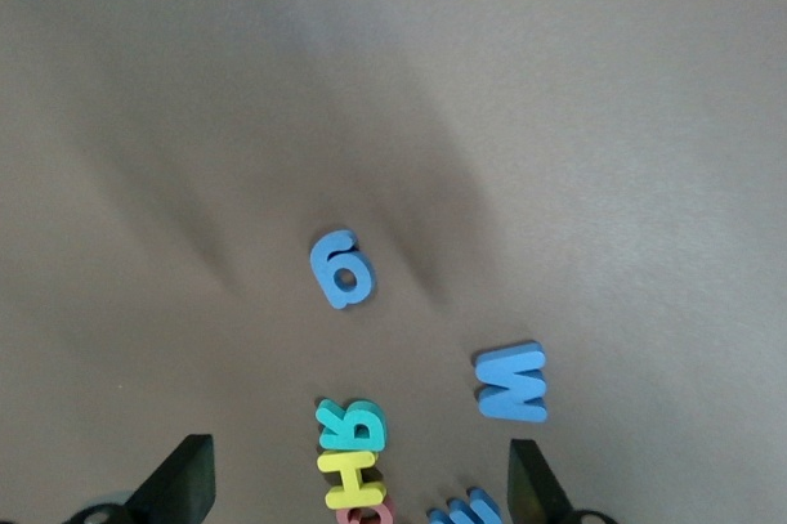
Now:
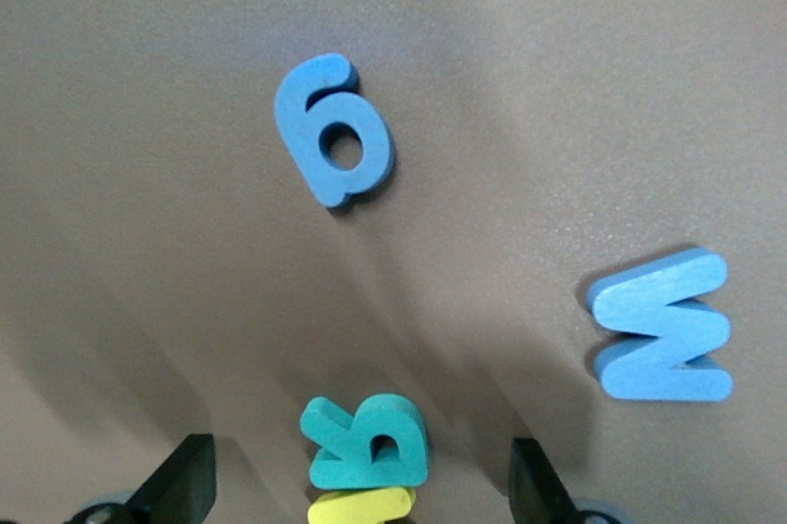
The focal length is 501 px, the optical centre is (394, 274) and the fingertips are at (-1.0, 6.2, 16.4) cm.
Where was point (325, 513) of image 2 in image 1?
[326, 461]
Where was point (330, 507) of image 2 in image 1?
[330, 458]
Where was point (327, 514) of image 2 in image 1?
[328, 462]
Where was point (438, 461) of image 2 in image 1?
[391, 439]
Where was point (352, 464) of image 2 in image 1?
[343, 437]
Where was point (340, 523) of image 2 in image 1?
[335, 467]
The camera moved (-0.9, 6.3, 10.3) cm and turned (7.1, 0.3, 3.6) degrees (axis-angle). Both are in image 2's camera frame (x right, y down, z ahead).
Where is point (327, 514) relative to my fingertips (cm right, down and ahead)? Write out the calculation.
In image 1: (328, 462)
Lens distortion: small
Without the rotation = (328, 462) rotated by (-7.1, -0.3, -3.6) degrees = (336, 541)
Disparity in y = 541 - 514 = 27 px
Pixels from centre = 541 - 274 = 267 px
Depth = (focal length * move down - pixels from centre * move ahead) / disparity = (501 * 6.3 - 267 * 10.3) / 27 = (3156.3 - 2750.1) / 27 = 406.2 / 27 = 15.0 cm
Right of the camera = (x - centre x) * depth / focal length = (327 - 394) * 15.0 / 501 = -2.0 cm
Down from the camera = (y - centre y) * depth / focal length = (514 - 274) * 15.0 / 501 = 7.2 cm
Offset = (right, down, depth) - fingertips = (-2.0, 7.2, 15.0) - (-1.0, 6.2, 16.4) = (-1.0, 1.0, -1.4) cm
Would the fingertips close on that exact spot? yes
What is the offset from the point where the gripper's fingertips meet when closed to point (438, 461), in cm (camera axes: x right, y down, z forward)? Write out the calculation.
In image 1: (391, 439)
Lens distortion: small
Without the rotation = (391, 439) rotated by (-7.1, -0.3, -3.6) degrees = (401, 511)
Disparity in y = 511 - 461 = 50 px
Pixels from centre = 511 - 274 = 237 px
Depth = (focal length * move down - pixels from centre * move ahead) / disparity = (501 * 6.3 - 237 * 10.3) / 50 = (3156.3 - 2441.1) / 50 = 715.2 / 50 = 14.3 cm
Right of the camera = (x - centre x) * depth / focal length = (438 - 394) * 14.3 / 501 = 1.3 cm
Down from the camera = (y - centre y) * depth / focal length = (461 - 274) * 14.3 / 501 = 5.3 cm
Offset = (right, down, depth) - fingertips = (1.3, 5.3, 14.3) - (-1.0, 6.2, 16.4) = (2.3, -0.9, -2.1) cm
Would the fingertips close on that exact spot? maybe
